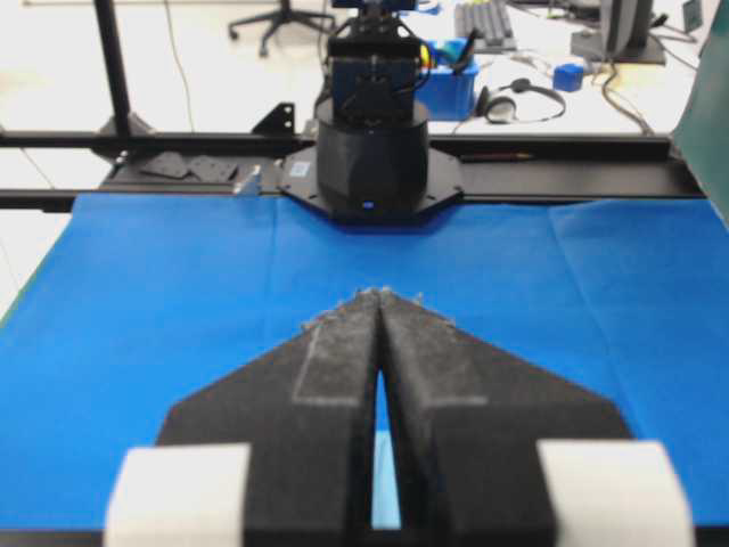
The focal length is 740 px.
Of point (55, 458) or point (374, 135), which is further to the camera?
point (374, 135)

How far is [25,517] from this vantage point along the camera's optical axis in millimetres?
409

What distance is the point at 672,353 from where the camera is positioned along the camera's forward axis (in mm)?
531

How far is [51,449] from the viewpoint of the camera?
45.0cm

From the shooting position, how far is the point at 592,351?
53.1cm

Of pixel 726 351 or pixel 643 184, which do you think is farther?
pixel 643 184

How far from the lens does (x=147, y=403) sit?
0.483m

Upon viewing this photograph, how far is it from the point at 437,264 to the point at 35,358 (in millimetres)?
317

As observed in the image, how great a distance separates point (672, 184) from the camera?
2.480 feet

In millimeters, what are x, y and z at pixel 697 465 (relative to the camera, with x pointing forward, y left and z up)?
(448, -204, -110)

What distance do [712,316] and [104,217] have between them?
0.526 m

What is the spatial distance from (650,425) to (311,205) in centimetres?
34.3

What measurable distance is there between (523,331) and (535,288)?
5.9 cm

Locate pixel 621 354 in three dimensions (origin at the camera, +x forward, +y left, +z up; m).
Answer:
(0.528, -0.186, -0.050)

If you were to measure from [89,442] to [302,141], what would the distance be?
0.430 meters

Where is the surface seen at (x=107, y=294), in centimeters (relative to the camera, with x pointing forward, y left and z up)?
(58.1, 19.9, -0.8)

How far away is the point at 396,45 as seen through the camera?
0.594 metres

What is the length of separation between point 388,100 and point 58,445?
36.5 cm

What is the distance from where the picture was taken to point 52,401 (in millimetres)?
483

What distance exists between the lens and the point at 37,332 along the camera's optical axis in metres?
0.542

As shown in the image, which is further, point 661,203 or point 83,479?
point 661,203
